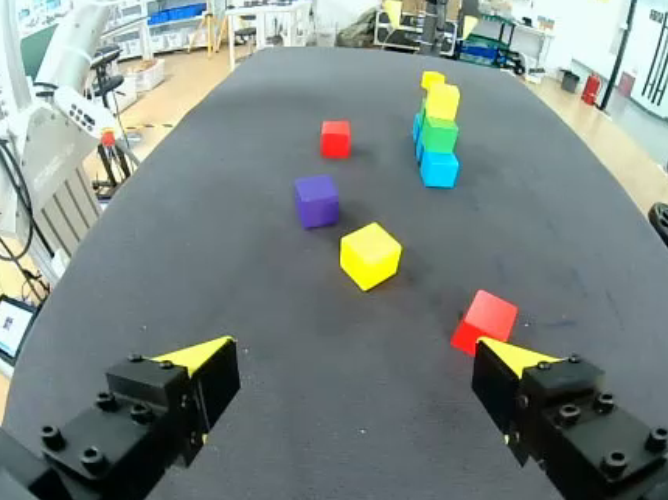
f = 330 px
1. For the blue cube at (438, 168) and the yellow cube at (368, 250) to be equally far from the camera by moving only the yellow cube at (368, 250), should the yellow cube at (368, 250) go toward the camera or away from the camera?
away from the camera
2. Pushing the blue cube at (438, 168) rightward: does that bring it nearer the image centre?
no
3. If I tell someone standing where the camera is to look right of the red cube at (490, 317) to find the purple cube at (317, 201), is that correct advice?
no
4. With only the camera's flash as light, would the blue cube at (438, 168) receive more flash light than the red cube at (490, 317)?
no
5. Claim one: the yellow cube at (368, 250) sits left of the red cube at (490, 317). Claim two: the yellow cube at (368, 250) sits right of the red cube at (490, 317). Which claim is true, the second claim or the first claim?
the first claim
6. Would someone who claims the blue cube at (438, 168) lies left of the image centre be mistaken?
yes
